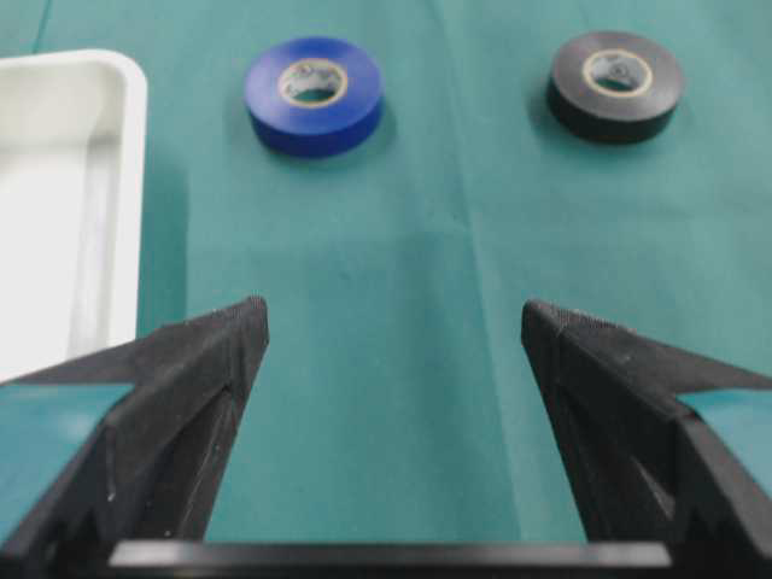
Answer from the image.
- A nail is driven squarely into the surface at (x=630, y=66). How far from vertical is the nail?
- 10°
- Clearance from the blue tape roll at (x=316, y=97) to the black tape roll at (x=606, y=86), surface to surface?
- 9.2 centimeters
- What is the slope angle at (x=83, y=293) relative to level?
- 2°
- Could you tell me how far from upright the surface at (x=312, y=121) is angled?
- 89°
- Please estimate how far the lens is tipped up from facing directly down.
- 33°
